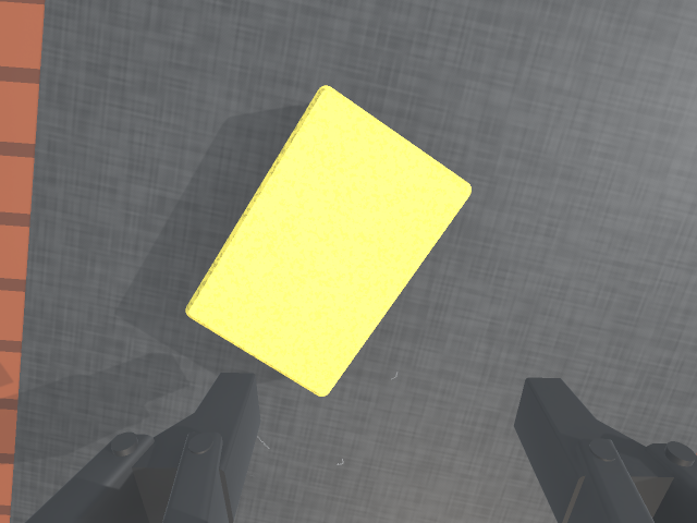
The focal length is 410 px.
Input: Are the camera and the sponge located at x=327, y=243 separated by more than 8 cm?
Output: Yes
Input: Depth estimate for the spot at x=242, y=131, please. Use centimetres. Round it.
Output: 17 cm
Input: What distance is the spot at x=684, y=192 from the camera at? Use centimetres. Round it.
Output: 17 cm
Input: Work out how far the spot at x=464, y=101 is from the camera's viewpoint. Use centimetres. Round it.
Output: 17 cm
